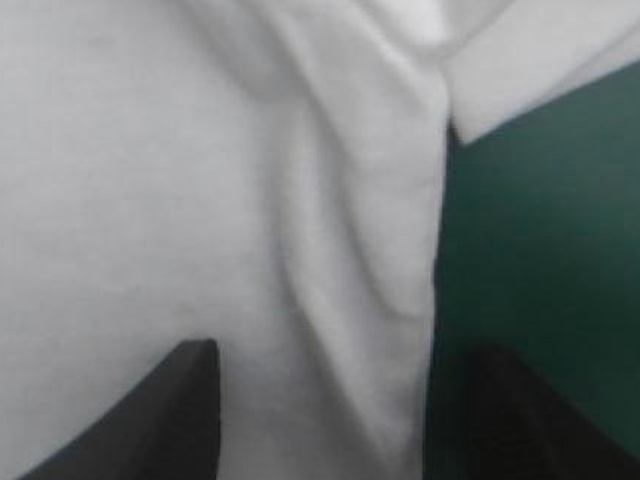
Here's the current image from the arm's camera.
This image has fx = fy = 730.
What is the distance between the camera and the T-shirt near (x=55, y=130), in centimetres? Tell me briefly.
The depth is 11.8 cm.
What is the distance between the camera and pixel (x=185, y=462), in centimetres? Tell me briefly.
The depth is 10.1 cm.
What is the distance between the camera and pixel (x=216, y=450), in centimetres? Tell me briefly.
The depth is 11.9 cm.
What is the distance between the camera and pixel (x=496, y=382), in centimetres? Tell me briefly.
The depth is 10.4 cm.
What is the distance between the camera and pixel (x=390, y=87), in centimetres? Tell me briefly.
The depth is 10.7 cm.
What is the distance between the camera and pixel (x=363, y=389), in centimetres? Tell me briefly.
The depth is 12.5 cm.
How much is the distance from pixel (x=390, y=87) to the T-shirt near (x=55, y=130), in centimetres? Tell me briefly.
Around 5.4 cm.
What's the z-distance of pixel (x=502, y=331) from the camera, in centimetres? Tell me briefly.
It's roughly 12.1 cm from the lens.
